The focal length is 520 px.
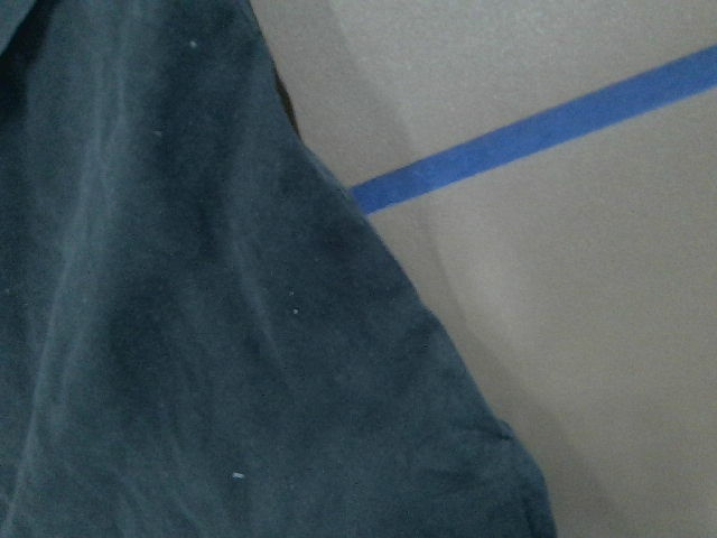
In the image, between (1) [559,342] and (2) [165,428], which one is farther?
(2) [165,428]

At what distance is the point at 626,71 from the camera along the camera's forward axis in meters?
0.136

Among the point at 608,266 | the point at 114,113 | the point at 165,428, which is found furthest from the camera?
the point at 165,428

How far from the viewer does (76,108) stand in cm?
17.9

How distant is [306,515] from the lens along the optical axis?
17.7 cm

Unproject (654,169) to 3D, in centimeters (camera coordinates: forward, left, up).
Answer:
(13.8, -7.9, 2.6)

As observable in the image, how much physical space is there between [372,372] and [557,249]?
67mm

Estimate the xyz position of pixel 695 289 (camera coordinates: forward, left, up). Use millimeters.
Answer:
(140, -90, -6)

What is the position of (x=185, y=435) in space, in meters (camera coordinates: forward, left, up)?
(0.187, 0.063, -0.061)

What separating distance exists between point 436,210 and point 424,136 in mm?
22

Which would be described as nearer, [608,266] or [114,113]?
[608,266]

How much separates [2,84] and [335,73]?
0.125 m

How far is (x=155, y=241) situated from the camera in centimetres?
16.9

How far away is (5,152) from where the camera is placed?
19.3 centimetres

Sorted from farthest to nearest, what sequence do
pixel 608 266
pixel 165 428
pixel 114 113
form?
pixel 165 428, pixel 114 113, pixel 608 266

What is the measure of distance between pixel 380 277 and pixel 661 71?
94mm

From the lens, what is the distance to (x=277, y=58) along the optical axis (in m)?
0.164

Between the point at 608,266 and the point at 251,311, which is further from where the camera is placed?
the point at 251,311

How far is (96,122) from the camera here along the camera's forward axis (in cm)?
17.4

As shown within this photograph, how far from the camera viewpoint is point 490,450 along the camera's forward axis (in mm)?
156

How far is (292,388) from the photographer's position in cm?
17.1

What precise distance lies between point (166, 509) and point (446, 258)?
0.142 meters

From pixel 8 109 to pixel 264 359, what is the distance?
132mm
